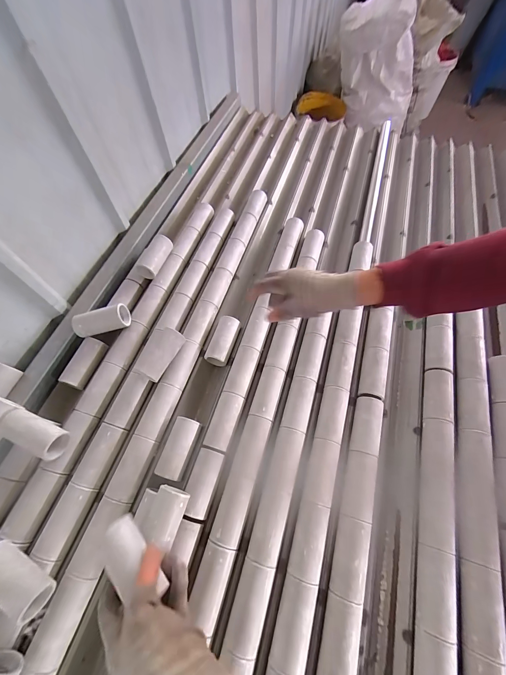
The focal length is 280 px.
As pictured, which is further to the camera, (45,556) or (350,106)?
(350,106)

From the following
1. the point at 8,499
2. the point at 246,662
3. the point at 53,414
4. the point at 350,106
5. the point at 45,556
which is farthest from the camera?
the point at 350,106

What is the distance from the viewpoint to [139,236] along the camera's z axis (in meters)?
0.585

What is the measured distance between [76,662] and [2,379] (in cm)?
36.1

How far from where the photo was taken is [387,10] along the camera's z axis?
134.7 centimetres

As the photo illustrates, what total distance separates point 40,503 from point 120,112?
0.652 meters

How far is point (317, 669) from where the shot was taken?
300mm

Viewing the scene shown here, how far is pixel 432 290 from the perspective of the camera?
333mm

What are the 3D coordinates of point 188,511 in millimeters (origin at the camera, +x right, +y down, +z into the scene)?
(-83, 226, 359)

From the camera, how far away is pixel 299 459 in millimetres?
393

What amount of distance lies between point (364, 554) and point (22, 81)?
72.7 centimetres

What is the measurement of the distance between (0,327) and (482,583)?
0.738 m

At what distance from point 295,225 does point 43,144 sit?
0.439 m

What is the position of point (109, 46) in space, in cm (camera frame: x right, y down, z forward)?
(-23.0, -46.6, 44.4)

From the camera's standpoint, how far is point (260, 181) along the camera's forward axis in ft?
2.484

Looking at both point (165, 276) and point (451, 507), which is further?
point (165, 276)

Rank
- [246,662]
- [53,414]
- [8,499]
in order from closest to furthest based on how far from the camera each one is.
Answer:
[246,662]
[8,499]
[53,414]

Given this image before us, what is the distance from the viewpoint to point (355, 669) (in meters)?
0.296

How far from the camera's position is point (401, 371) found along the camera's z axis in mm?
489

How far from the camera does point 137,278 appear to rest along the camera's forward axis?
0.533 m

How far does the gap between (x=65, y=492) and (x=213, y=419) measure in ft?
0.734

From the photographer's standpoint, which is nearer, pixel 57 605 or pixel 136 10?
pixel 57 605

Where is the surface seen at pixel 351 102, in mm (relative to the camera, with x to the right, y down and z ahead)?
(569, -1347, 1588)
